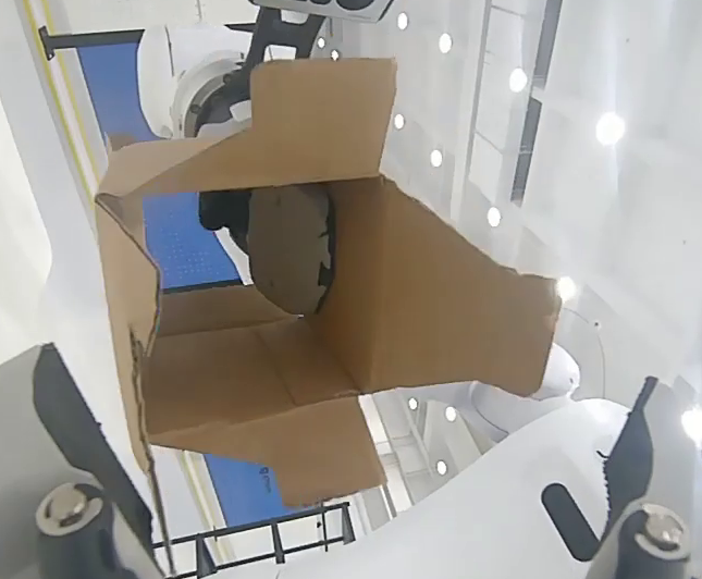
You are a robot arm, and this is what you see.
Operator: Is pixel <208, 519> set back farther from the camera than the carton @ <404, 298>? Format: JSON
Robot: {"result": true}
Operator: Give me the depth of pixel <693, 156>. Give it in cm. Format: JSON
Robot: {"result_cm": 389.9}
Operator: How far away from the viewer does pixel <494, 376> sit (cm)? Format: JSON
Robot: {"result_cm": 15.0}
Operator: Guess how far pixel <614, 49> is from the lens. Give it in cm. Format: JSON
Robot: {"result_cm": 434.4}
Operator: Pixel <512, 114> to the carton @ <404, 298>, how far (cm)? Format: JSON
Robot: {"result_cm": 589.6}
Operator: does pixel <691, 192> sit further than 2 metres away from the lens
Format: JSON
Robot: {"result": true}
